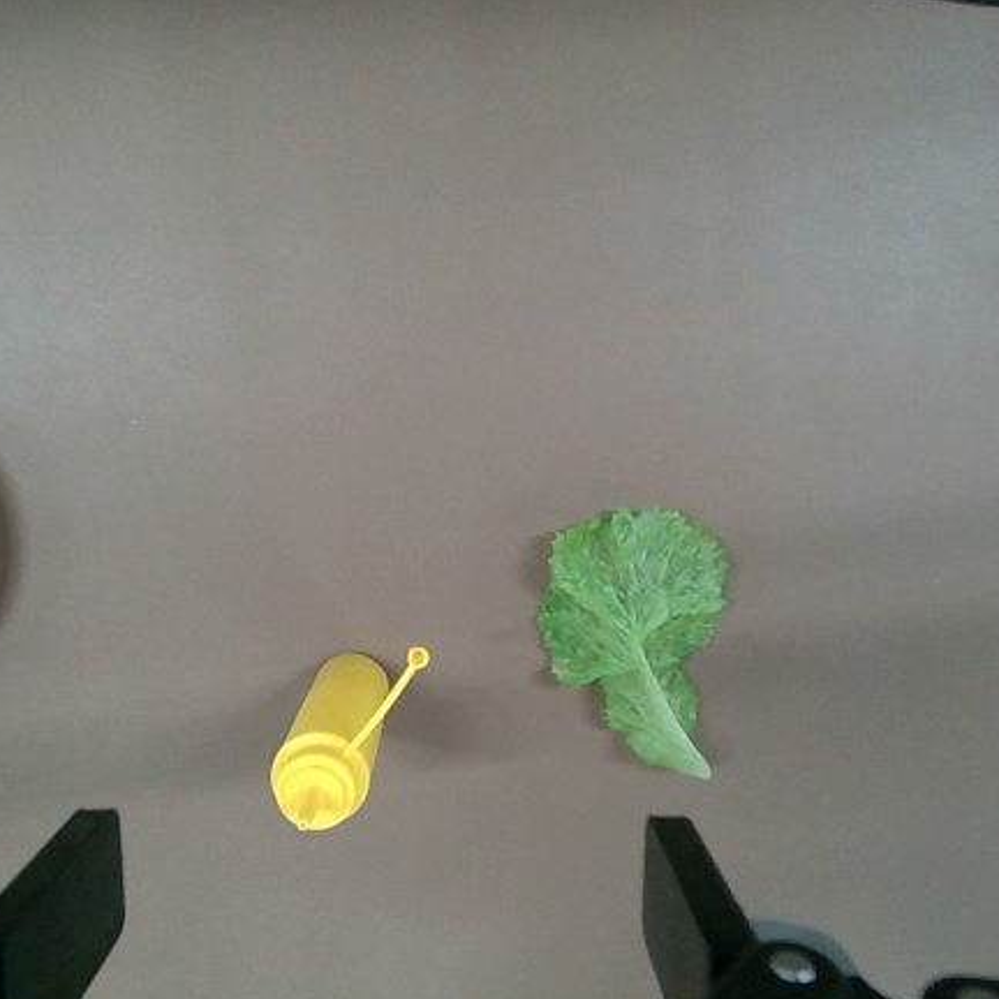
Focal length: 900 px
Suppose a hand presses on the camera-view right side of the green lettuce leaf and shoves it sideways; will the green lettuce leaf go away from the gripper or toward the gripper? toward the gripper
Would telling the robot to swing its gripper rightward in the camera frame send it toward it or away from it, with respect to the green lettuce leaf? toward it
Would a line sliding down from the top of the photo reach the green lettuce leaf before the yellow squeeze bottle at x=329, y=752? yes
Right or left: which direction should I push the yellow squeeze bottle at x=329, y=752 to close its gap with the photo's centre line? right
Ranking the objects by how close they appear to the image's bottom edge, closest first, does the green lettuce leaf rank above the yellow squeeze bottle at x=329, y=752? no
